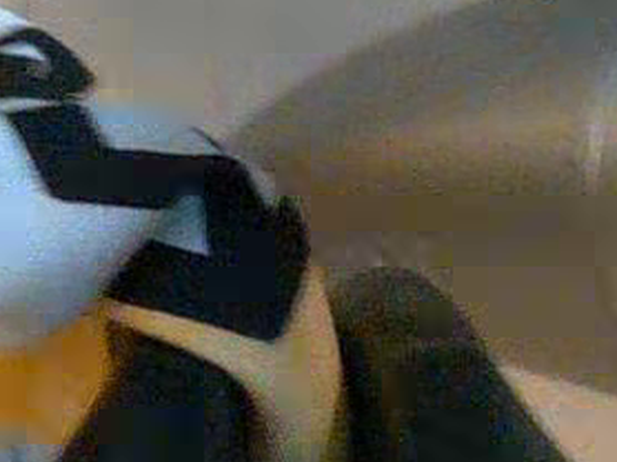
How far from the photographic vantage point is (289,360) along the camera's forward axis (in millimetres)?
75

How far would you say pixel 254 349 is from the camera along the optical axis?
0.240 feet

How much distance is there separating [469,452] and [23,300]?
1.42 inches

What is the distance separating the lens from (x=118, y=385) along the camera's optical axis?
0.071 metres

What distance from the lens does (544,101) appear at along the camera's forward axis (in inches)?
6.88

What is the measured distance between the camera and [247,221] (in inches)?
3.16

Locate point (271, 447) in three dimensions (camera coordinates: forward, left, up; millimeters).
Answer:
(77, 3, -18)

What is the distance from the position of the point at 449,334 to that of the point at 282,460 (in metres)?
0.019

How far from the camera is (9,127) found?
3.03 inches

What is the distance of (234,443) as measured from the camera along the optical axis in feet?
0.228

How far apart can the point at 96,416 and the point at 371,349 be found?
26 millimetres

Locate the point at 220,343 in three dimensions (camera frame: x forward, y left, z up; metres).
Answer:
(0.073, 0.007, -0.009)

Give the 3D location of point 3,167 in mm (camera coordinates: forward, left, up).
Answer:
(74, 26, 5)

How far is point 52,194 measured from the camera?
73 mm

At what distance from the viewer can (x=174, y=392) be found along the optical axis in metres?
0.070
